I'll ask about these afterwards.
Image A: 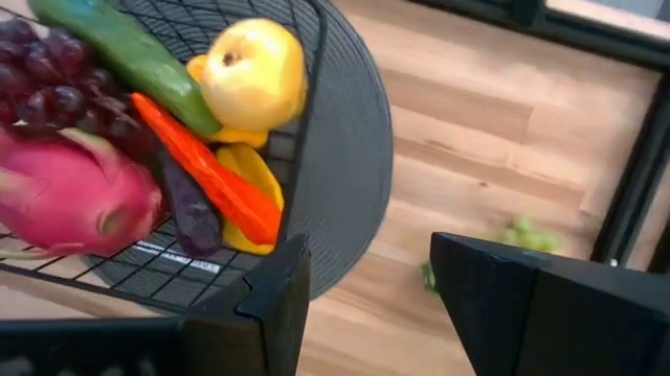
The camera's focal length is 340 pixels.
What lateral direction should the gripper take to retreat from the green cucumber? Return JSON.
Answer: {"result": "right"}
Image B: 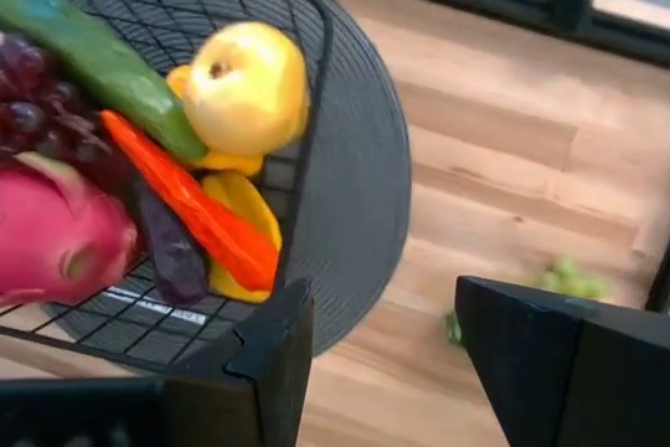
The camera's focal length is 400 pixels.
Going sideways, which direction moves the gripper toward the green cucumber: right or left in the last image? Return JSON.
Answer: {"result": "left"}
